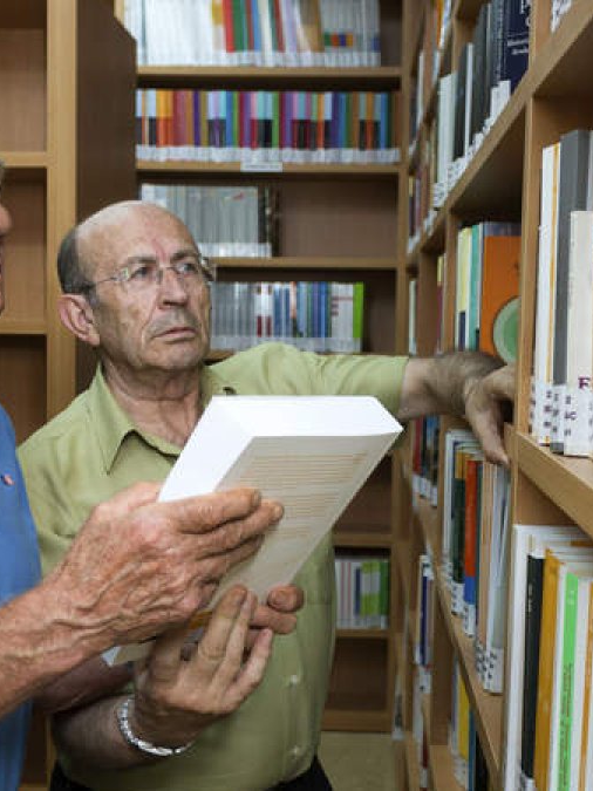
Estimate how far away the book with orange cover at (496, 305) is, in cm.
143.9
